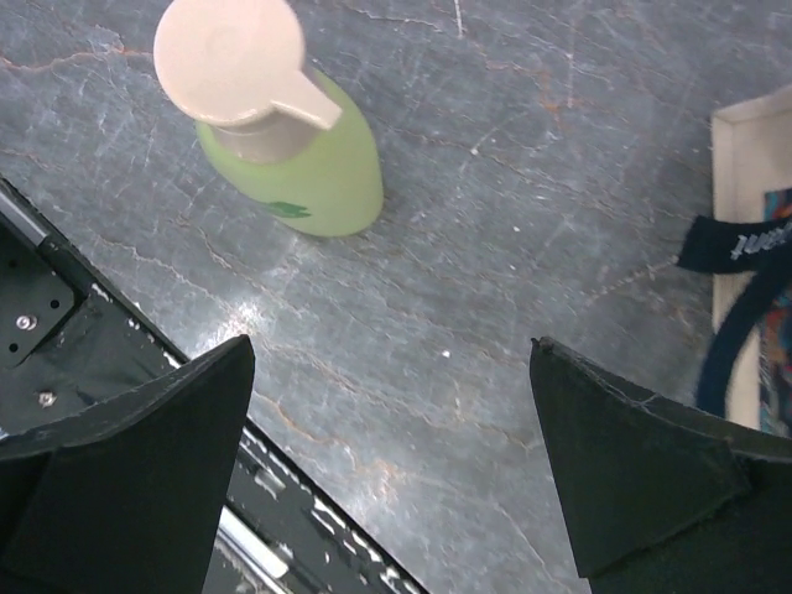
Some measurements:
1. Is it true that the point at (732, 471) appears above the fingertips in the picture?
no
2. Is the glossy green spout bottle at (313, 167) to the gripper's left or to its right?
left
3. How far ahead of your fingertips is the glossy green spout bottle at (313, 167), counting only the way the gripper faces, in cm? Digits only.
8.8
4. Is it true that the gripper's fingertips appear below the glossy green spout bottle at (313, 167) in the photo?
yes
